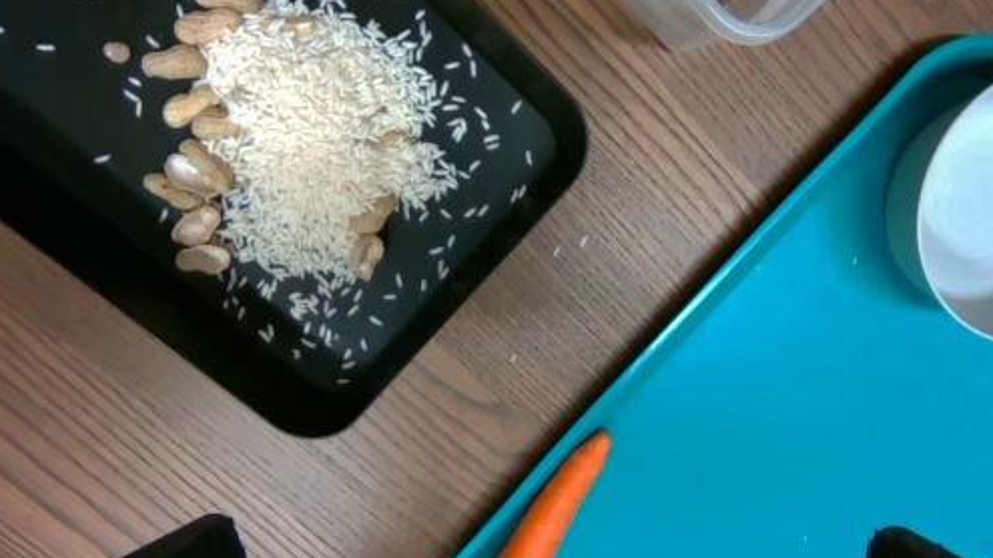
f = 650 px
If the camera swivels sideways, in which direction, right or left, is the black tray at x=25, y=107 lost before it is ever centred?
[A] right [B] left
A
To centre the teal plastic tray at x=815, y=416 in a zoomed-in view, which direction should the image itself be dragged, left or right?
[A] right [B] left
B
